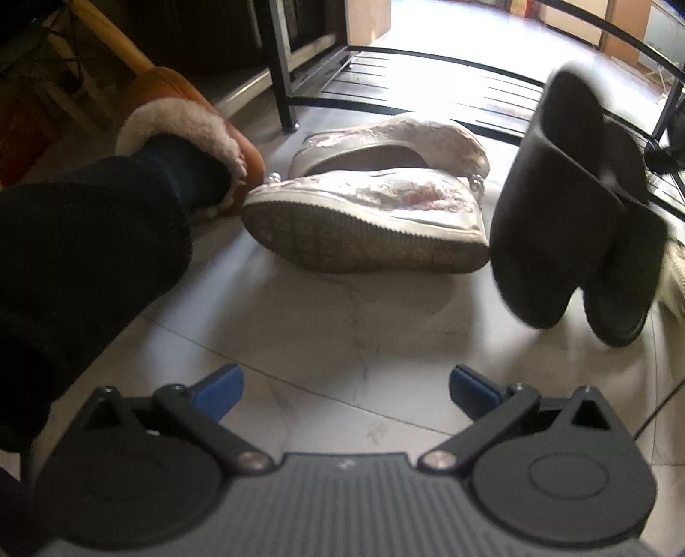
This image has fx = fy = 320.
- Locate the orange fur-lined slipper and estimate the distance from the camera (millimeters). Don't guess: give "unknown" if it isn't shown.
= (188, 128), 277 millimetres
